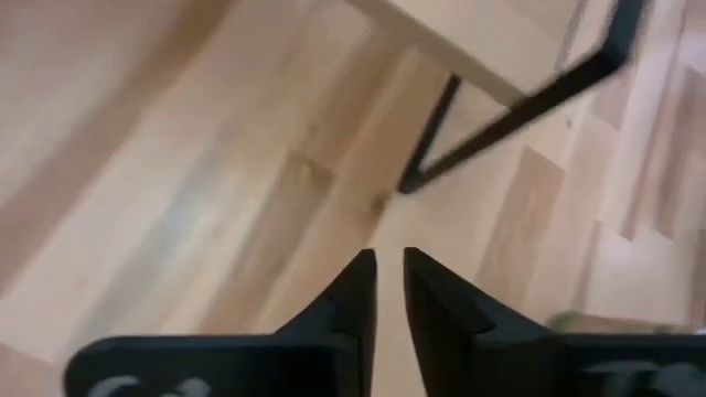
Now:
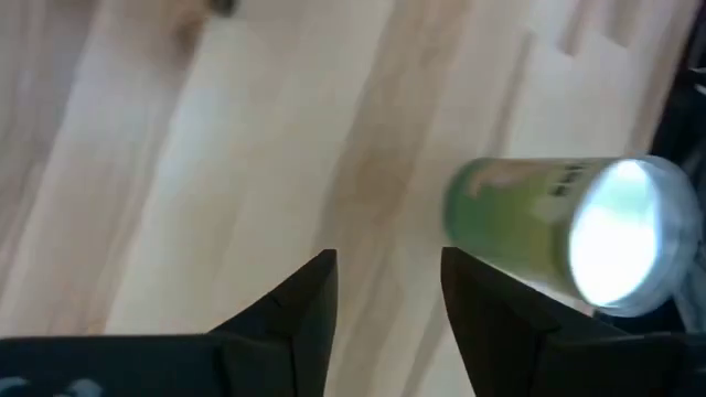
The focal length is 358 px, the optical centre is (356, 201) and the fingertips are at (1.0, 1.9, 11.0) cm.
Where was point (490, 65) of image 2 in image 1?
[571, 242]
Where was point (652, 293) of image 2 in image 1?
out of view
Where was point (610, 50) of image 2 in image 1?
[660, 239]
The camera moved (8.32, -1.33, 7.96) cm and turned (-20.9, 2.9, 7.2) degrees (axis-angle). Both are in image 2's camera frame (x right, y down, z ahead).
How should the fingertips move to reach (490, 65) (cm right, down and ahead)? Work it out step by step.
Same point in image 1: (571, 242)
Lens distortion: small
Corrected for the turn = (571, 242) rotated by (20.9, -2.9, -7.2) degrees = (550, 83)
Parallax in x = 550 - 490 = 60 px
Pixels from centre = 550 - 356 = 194 px
Depth = (focal length × move right - pixels from centre × move ahead) / parallax = (358 × 8.32 - 194 × 7.96) / 60 = (2978.56 - 1544.24) / 60 = 1434.32 / 60 = 23.9 cm
Right of the camera = (x - centre x) × depth / focal length = (490 - 356) × 23.9 / 358 = 8.9 cm
Down from the camera = (y - centre y) × depth / focal length = (65 - 201) × 23.9 / 358 = -9.1 cm
From the fingertips = (right, down, depth) - fingertips = (8.9, -9.1, 23.9) - (1.0, 1.9, 11.0) = (7.9, -11.0, 12.9) cm
Between the fingers? no
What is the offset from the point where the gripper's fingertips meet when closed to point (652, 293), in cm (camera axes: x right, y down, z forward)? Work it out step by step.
Same point in image 1: out of view, so can't triangulate
Depth ≈ 16.1 cm
Right of the camera ≈ 13.5 cm
Down from the camera ≈ 4.2 cm
From the fingertips = (right, down, depth) - fingertips = (13.5, 4.2, 16.1) - (1.0, 1.9, 11.0) = (12.5, 2.3, 5.1) cm
Between the fingers? no
